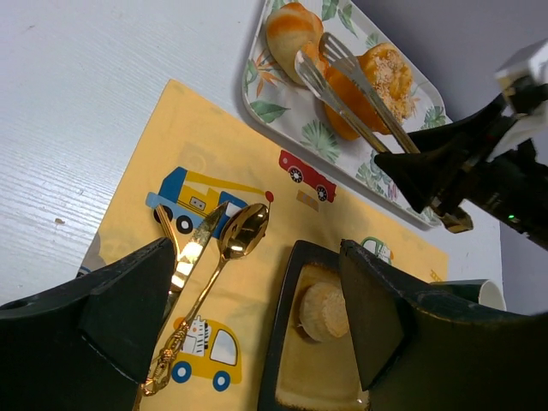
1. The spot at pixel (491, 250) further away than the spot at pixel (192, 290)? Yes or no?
yes
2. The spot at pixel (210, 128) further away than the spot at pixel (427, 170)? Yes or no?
yes
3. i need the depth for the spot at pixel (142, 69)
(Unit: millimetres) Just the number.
335
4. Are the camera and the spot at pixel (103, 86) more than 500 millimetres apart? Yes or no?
no
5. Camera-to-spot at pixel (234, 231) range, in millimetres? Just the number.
341
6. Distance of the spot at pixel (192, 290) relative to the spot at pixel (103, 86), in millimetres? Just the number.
208
